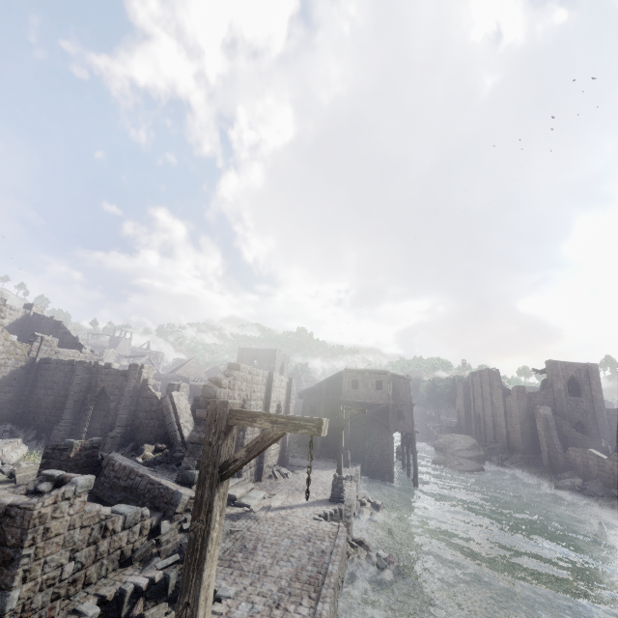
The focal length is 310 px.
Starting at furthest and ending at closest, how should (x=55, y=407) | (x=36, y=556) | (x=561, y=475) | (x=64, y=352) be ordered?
(x=561, y=475), (x=64, y=352), (x=55, y=407), (x=36, y=556)

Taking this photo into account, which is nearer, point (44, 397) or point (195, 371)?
point (44, 397)

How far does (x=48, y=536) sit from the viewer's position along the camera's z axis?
21.4 feet

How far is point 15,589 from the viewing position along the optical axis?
19.5ft

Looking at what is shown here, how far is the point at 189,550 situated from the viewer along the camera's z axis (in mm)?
3500

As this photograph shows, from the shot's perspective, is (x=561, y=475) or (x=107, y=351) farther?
(x=107, y=351)

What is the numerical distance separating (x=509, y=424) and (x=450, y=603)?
43.4 meters

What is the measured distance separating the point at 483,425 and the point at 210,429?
64.5 m

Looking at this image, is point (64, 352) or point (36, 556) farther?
point (64, 352)

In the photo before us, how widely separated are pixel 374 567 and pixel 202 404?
10.0 metres

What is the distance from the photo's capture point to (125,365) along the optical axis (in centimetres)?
4997

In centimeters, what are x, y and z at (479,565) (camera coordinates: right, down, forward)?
(834, 1255, 1512)

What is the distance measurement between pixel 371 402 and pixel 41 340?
96.1 feet

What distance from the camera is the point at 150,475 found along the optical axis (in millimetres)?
11547

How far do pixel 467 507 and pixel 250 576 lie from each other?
898 inches

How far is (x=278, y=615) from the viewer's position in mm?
7340

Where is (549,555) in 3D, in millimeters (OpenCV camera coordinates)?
(13425, 13748, 17219)

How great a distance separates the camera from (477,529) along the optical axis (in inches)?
782

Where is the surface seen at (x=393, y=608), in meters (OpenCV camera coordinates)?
(2.96, 10.49, 10.81)

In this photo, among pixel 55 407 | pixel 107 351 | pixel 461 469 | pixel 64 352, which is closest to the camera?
pixel 55 407

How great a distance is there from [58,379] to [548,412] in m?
52.0

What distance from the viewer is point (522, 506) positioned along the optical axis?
2592 centimetres

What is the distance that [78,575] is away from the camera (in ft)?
24.8
